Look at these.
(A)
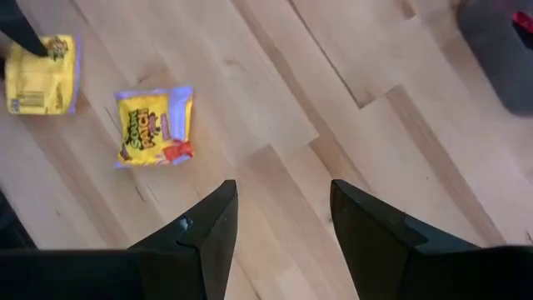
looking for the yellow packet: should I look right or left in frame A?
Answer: Left
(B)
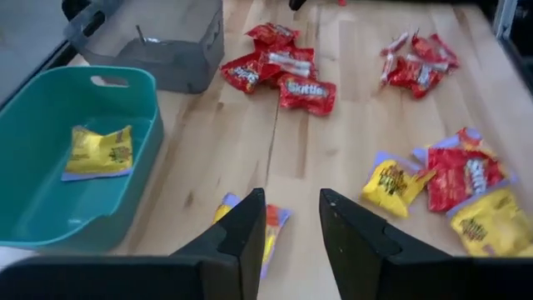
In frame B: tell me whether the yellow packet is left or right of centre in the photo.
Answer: Right
